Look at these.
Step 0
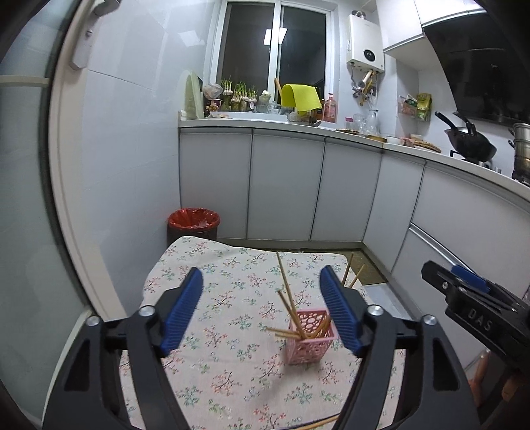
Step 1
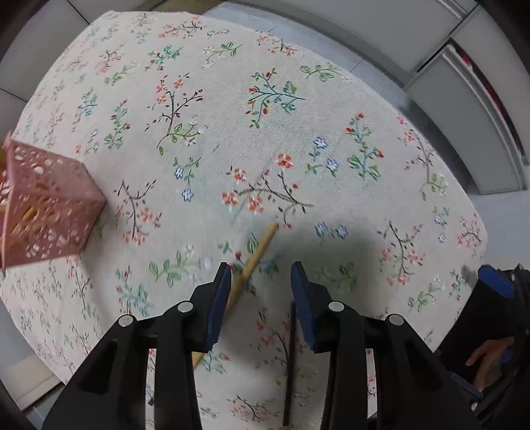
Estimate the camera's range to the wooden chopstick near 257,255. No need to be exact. Somewhere near 5 inches.
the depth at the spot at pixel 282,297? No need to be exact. That's 5 inches.
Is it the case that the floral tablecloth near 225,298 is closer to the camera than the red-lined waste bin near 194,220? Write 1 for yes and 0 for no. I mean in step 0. 1
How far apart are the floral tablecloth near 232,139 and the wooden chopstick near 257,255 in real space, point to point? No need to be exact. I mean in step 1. 3 inches or so.
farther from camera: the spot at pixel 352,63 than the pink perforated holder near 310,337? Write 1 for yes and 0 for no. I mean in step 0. 1
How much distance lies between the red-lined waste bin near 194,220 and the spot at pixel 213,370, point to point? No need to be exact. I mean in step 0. Close to 33 inches.
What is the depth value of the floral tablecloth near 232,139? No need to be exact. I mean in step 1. It's roughly 5 inches from the lens.
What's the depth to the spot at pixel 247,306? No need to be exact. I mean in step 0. 18 inches, roughly.
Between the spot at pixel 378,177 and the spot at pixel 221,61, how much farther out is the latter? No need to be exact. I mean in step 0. The spot at pixel 221,61 sits 9 inches further back.
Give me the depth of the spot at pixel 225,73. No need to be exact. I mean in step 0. I'd say 54 inches.
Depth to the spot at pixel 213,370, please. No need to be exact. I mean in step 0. Depth: 12 inches.
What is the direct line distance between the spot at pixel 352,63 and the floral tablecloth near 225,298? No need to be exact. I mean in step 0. It's about 72 inches.
